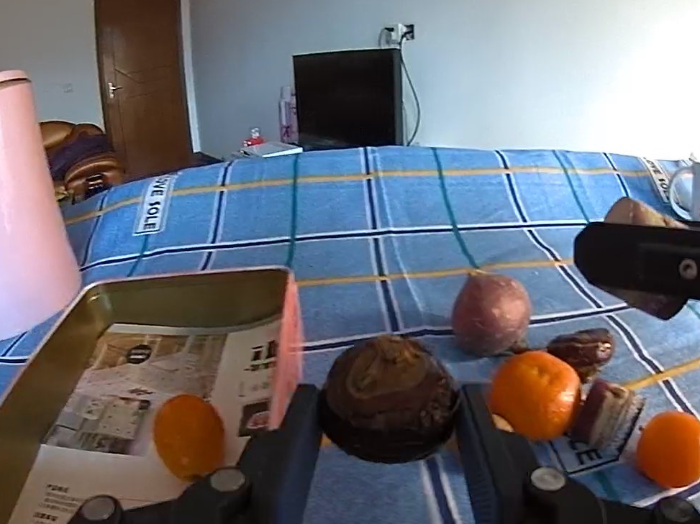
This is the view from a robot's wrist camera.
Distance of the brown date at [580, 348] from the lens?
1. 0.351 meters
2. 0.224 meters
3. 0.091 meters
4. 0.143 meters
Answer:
2
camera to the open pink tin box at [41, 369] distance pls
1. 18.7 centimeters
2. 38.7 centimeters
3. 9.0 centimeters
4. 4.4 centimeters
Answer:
1
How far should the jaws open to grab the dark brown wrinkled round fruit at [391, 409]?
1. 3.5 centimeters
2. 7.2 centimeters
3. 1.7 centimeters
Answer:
1
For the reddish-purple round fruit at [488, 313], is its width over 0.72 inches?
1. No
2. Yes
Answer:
2
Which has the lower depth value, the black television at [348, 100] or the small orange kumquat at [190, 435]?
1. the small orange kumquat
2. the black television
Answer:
1
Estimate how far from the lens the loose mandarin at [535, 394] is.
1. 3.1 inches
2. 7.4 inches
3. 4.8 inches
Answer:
2
